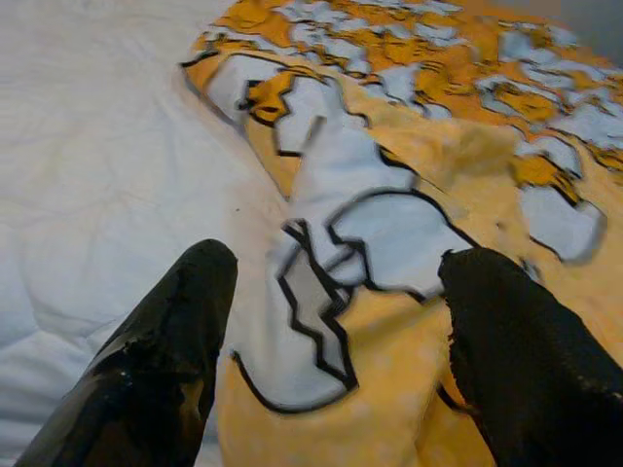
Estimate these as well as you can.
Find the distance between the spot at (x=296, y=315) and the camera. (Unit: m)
Around 0.23 meters.
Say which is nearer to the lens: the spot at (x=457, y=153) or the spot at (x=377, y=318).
The spot at (x=377, y=318).
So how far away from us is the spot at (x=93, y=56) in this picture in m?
Around 0.53 meters.
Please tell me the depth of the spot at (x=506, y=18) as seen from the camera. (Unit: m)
Around 1.00 meters.
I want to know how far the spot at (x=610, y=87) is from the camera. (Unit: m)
Around 0.74 meters.
